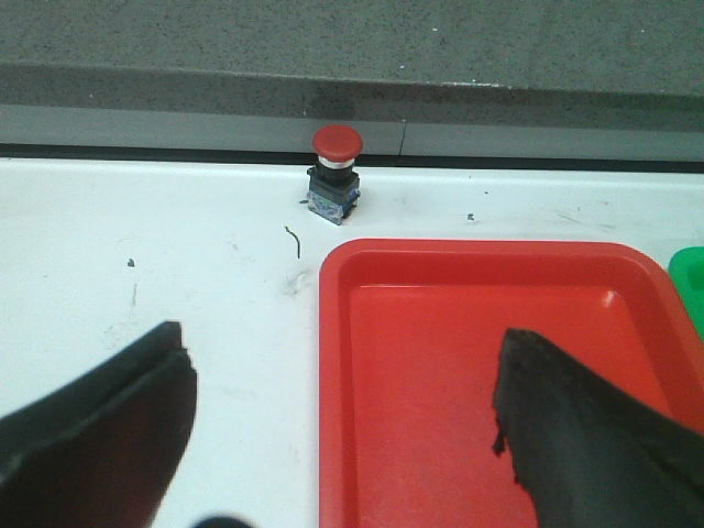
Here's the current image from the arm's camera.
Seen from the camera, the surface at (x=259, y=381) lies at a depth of 14.2 inches.
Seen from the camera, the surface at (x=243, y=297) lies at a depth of 15.8 inches.
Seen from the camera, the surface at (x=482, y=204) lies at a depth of 19.0 inches.
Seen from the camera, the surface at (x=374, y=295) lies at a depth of 16.1 inches.
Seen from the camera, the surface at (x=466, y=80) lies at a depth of 17.2 inches.
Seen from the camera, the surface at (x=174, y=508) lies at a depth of 12.1 inches.
